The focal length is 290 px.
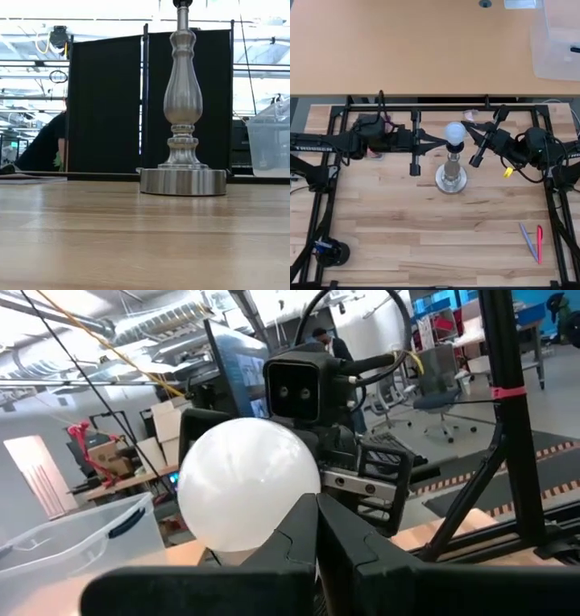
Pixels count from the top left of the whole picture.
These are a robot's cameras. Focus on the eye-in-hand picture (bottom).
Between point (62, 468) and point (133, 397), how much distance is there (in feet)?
5.18

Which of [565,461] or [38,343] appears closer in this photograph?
[565,461]

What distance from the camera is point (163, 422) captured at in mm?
2190

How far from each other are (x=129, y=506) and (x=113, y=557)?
7.50 inches

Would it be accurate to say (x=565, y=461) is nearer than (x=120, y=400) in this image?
Yes

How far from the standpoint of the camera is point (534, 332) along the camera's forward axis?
3872mm

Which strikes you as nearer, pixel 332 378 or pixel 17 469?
pixel 332 378

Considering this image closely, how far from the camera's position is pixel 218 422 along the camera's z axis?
0.25 meters

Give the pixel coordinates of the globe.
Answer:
[282, 515]

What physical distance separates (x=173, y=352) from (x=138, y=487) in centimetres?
370.6

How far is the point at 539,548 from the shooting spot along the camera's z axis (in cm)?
55.6

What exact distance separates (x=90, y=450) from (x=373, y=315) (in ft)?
16.74

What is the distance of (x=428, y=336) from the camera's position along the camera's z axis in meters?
5.01

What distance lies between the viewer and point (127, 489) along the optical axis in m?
2.33

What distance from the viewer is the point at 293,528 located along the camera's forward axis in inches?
2.92

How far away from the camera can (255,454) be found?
0.425 ft

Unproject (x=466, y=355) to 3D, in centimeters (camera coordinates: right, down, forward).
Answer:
(301.9, -174.1, 502.7)

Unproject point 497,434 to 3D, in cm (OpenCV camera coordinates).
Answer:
(37.3, -4.0, 53.0)
